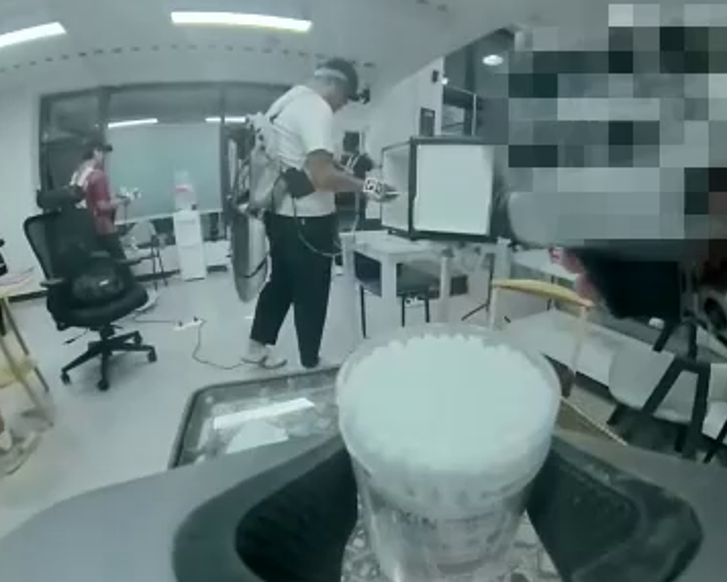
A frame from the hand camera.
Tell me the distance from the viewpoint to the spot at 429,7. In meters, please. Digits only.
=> 2.248
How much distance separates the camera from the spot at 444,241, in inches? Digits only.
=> 54.5
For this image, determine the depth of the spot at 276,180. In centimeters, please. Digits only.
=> 129.1
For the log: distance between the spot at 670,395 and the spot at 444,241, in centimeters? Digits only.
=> 109.3
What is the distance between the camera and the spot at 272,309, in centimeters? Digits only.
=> 167.7
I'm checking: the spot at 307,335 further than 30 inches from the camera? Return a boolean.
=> True
